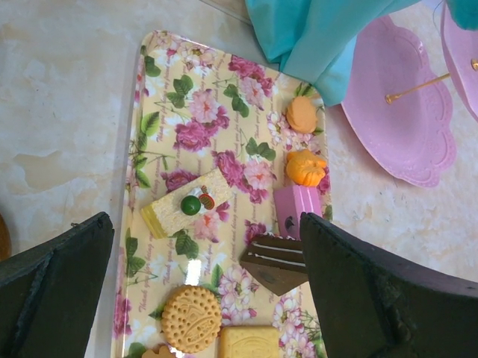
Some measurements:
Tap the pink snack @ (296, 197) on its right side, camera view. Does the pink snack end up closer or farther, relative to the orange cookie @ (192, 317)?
Closer
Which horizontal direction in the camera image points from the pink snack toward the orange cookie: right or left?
Left
